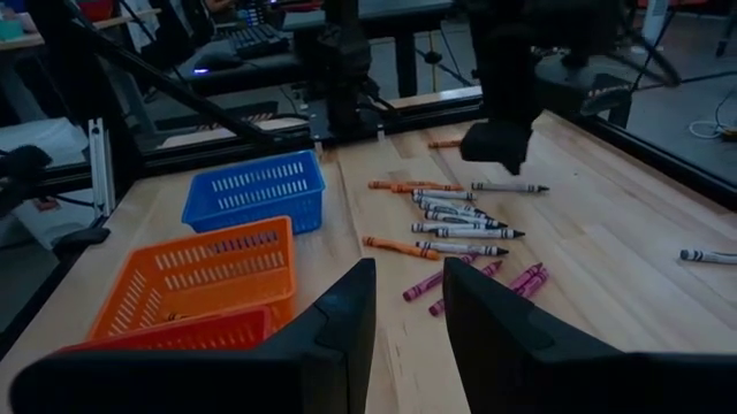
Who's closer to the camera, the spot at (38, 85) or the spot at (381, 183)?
the spot at (381, 183)

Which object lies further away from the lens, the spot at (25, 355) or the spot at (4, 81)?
the spot at (4, 81)

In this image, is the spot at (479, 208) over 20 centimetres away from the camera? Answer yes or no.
yes

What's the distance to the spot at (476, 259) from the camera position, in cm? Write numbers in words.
thirty-seven centimetres

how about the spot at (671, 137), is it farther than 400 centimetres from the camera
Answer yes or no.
no

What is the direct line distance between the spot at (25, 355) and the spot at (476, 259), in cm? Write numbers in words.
forty-two centimetres

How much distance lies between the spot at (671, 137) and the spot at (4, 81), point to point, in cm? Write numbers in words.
three hundred seventy-one centimetres

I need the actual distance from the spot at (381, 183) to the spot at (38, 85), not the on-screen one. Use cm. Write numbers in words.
two hundred fifty-six centimetres

